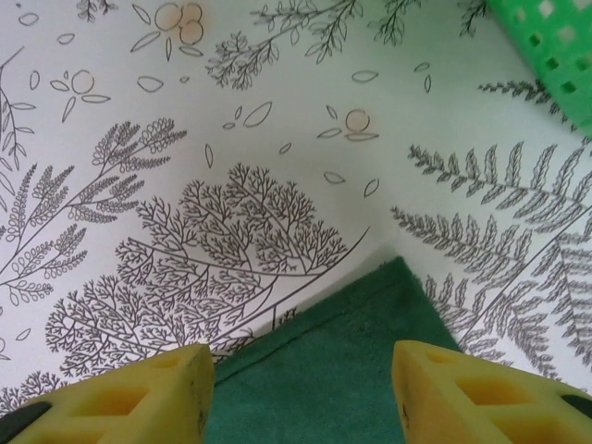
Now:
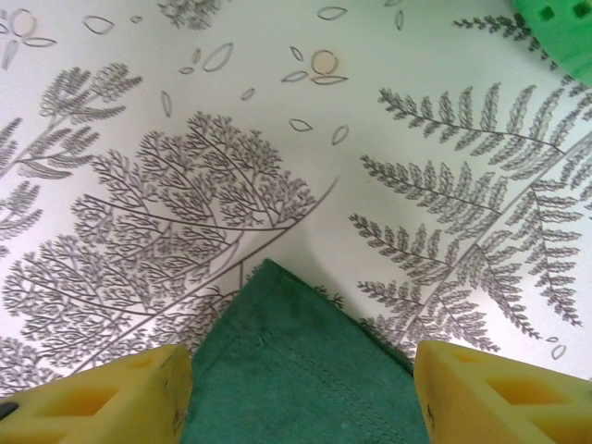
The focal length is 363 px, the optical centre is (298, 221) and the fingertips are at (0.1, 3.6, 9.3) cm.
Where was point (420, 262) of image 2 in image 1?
[448, 310]
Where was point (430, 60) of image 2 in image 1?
[457, 120]
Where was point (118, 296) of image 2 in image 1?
[155, 335]
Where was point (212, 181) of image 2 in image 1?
[249, 228]
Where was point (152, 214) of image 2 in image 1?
[190, 257]
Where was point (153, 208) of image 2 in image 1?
[191, 252]
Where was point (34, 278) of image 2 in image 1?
[76, 316]
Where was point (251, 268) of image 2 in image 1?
[284, 312]
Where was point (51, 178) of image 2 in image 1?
[97, 221]
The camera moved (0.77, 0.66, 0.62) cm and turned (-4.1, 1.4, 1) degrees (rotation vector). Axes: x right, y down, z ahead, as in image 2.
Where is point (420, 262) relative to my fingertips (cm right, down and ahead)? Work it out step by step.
Match in image 1: (448, 310)
Lens distortion: small
Without the rotation = (448, 310) rotated by (4.1, -1.4, -1) degrees = (437, 280)
Parallax in y = 280 - 262 = 18 px
Pixels from centre = 280 - 221 = 59 px
Depth = (focal length * move down - pixels from centre * move ahead) / parallax = (363 * 0.66 - 59 * 0.62) / 18 = (239.58 - 36.58) / 18 = 203 / 18 = 11.3 cm
Right of the camera = (x - centre x) * depth / focal length = (420 - 298) * 11.3 / 363 = 3.8 cm
Down from the camera = (y - centre y) * depth / focal length = (262 - 221) * 11.3 / 363 = 1.3 cm
Offset = (right, down, depth) - fingertips = (3.8, 1.3, 11.3) - (0.1, 3.6, 9.3) = (3.7, -2.3, 2.0) cm
Between the fingers? no
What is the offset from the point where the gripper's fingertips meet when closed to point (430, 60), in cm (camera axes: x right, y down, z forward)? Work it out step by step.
Match in image 1: (457, 120)
Lens distortion: small
Without the rotation = (457, 120) rotated by (4.1, -1.4, -1) degrees = (448, 90)
Parallax in y = 90 - 60 = 30 px
Pixels from centre = 90 - 221 = -131 px
Depth = (focal length * move down - pixels from centre * move ahead) / parallax = (363 * 0.66 - (-131) * 0.62) / 30 = (239.58 - (-81.22)) / 30 = 320.8 / 30 = 10.7 cm
Right of the camera = (x - centre x) * depth / focal length = (430 - 298) * 10.7 / 363 = 3.9 cm
Down from the camera = (y - centre y) * depth / focal length = (60 - 221) * 10.7 / 363 = -4.7 cm
Offset = (right, down, depth) - fingertips = (3.9, -4.7, 10.7) - (0.1, 3.6, 9.3) = (3.8, -8.3, 1.4) cm
Between the fingers? no
